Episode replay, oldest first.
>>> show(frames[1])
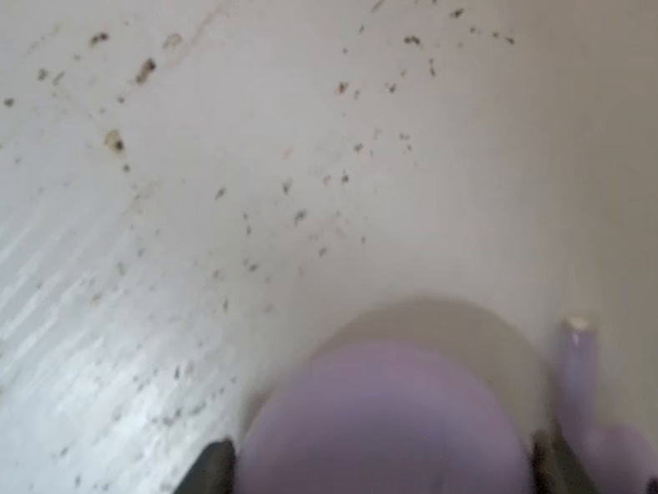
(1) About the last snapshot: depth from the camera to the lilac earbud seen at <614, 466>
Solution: ~102 millimetres
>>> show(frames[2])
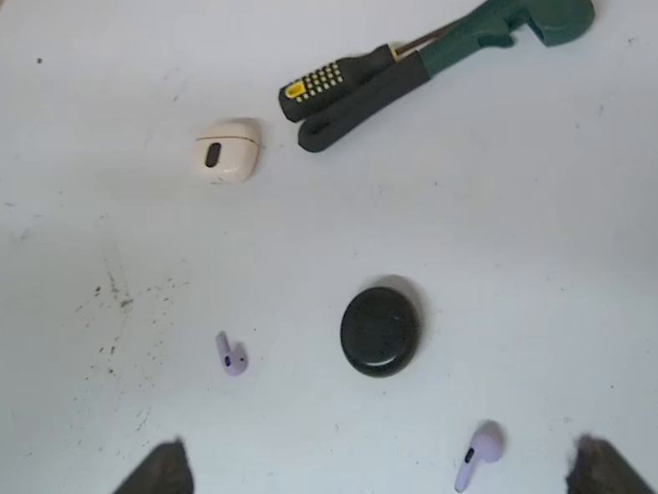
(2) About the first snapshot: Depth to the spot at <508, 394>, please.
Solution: ~107 millimetres
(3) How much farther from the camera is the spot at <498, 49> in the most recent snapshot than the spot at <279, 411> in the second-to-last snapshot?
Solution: 282 millimetres
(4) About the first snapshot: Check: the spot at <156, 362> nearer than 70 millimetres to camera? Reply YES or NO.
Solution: NO
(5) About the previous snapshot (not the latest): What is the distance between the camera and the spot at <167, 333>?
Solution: ~108 millimetres
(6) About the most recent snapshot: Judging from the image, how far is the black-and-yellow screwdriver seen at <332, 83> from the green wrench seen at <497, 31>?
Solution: ~121 millimetres
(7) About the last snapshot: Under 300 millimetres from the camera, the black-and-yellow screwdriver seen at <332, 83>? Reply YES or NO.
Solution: NO
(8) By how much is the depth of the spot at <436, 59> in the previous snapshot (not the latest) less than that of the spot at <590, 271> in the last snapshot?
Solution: 212 millimetres
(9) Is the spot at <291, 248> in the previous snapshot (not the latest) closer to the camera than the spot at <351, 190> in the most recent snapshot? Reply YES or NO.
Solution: YES
